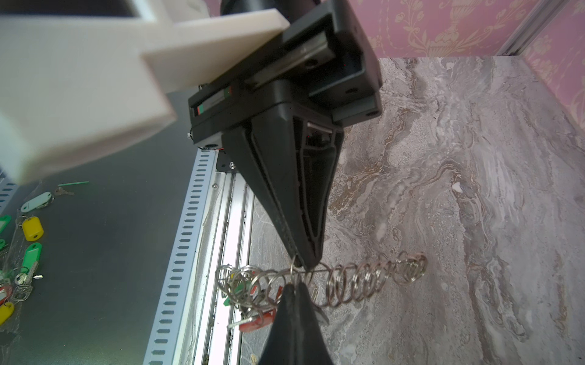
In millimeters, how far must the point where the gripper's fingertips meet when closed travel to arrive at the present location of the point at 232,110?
88

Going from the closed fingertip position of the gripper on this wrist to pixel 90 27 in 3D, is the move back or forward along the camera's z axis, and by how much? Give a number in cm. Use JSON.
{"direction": "back", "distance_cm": 5.4}

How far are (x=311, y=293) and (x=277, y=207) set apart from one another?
260 mm

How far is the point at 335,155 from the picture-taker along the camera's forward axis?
0.130 meters

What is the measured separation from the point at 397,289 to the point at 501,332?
0.473 feet

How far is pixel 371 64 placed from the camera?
3.82 inches

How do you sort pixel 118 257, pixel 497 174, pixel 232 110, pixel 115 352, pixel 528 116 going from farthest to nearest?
pixel 528 116 > pixel 497 174 > pixel 118 257 > pixel 115 352 > pixel 232 110

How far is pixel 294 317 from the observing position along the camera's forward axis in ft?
0.236

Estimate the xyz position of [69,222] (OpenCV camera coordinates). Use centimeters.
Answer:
(-40.2, 7.7, 36.7)

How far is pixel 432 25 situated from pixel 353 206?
1.837 feet

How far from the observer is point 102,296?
1.036ft

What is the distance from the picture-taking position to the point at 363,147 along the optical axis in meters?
0.438

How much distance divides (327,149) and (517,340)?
40.2 centimetres

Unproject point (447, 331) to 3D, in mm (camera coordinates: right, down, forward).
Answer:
(218, 205, 292)

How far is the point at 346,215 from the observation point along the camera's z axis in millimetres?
371

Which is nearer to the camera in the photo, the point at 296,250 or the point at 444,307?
the point at 296,250

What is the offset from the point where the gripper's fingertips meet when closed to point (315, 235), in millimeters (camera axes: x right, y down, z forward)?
(13, -18, 26)

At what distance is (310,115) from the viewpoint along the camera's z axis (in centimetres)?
10.0

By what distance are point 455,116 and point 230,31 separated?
56.9cm

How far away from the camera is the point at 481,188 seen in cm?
39.1

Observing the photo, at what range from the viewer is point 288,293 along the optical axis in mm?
84

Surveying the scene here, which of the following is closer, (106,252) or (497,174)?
(106,252)

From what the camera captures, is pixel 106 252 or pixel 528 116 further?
pixel 528 116

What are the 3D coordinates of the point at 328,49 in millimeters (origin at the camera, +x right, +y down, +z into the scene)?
(13, -47, 81)

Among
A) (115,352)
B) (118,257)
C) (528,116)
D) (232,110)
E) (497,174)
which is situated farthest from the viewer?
(528,116)

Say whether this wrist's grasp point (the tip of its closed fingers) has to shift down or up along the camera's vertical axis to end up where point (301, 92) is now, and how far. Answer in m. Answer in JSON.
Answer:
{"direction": "up", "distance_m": 0.088}

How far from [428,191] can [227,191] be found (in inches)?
15.10
